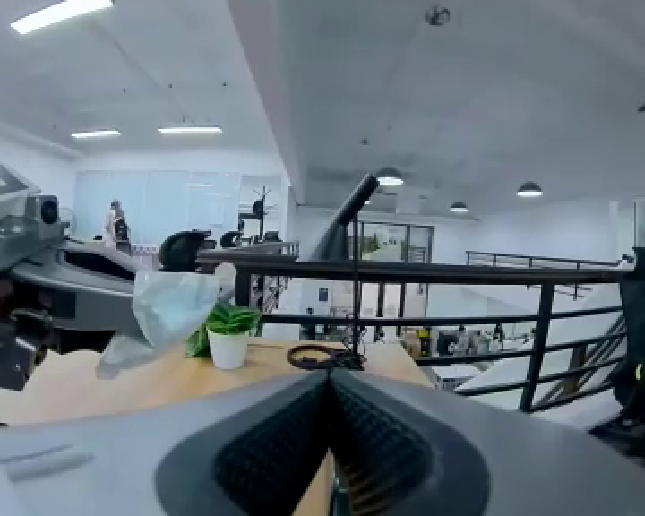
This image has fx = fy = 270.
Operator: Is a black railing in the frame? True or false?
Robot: True
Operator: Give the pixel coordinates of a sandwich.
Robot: I don't see a sandwich.
